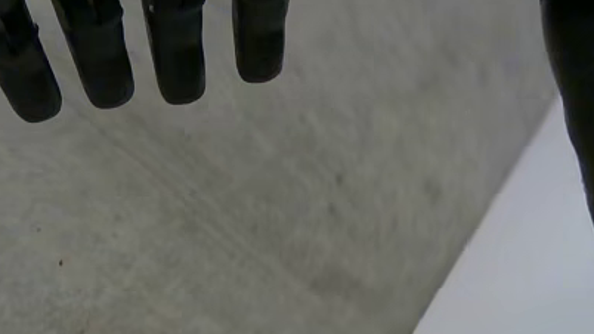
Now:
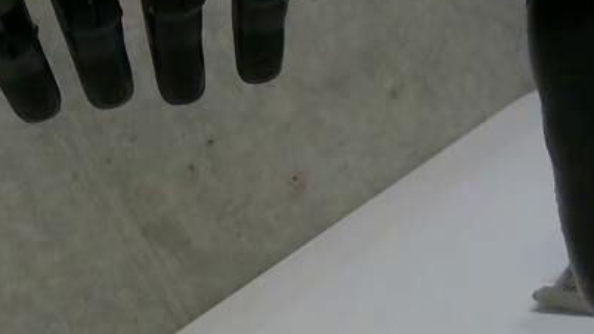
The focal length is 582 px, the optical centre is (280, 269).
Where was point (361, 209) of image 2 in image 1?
[503, 192]
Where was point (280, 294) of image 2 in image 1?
[491, 290]
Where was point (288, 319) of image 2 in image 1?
[538, 299]
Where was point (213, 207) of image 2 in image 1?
[367, 240]
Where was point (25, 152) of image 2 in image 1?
[178, 247]
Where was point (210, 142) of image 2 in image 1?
[339, 178]
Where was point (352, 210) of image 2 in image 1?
[493, 198]
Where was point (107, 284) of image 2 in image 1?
out of view
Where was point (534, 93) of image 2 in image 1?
out of view
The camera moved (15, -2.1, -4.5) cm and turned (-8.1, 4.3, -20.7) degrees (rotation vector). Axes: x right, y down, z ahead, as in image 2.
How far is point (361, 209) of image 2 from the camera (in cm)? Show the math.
Match in image 1: (503, 192)
Lens distortion: small
With the camera's turn undone = (503, 192) rotated by (8.1, -4.3, 20.7) degrees = (486, 188)
Shift in x = 486 - 361 = 125 px
Pixels from centre = 486 - 280 = 206 px
Depth = (focal length * move right - pixels from centre * move ahead) / shift = (582 * 15 - 206 * (-4.5)) / 125 = (8730 - (-927)) / 125 = 9657 / 125 = 77.3 cm
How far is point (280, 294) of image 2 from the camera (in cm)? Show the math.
Match in image 1: (491, 290)
Lens distortion: small
With the camera's turn undone = (491, 290) rotated by (8.1, -4.3, 20.7) degrees = (437, 274)
Shift in x = 437 - 280 = 157 px
Pixels from centre = 437 - 280 = 157 px
Depth = (focal length * move right - pixels from centre * move ahead) / shift = (582 * 15 - 157 * (-4.5)) / 157 = (8730 - (-706.5)) / 157 = 9436.5 / 157 = 60.1 cm
